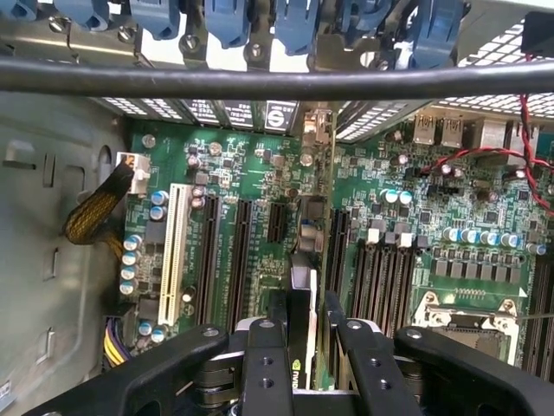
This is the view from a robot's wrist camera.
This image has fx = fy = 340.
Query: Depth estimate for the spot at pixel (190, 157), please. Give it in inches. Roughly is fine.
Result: 8 inches, roughly.
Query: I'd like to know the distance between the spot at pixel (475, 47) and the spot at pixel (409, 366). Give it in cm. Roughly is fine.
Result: About 11 centimeters, straight-line.
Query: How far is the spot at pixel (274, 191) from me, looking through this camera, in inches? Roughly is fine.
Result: I'd estimate 9 inches.
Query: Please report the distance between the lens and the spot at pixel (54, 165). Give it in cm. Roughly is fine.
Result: Maybe 15 centimeters.
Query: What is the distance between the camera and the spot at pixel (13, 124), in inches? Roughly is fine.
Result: Around 5 inches.
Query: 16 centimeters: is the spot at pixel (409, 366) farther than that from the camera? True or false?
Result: false
